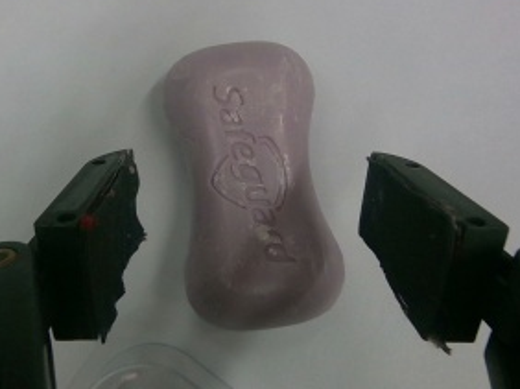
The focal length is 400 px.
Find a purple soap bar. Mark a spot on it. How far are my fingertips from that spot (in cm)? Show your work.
Where the fingertips would meet: pixel (248, 194), depth ≈ 11.4 cm
Purple soap bar: pixel (264, 260), depth ≈ 11.8 cm
Ahead = object depth − fingertip depth = 11.8 − 11.4 = 0.4 cm
Right of the fingertips ≈ 0.5 cm
Down from the fingertips ≈ 2.0 cm
Distance = √(ahead² + right² + down²) = √(0.4² + 0.5² + 2.0²) = 2.1 cm
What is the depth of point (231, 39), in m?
0.16
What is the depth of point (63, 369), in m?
0.14
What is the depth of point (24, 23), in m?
0.16
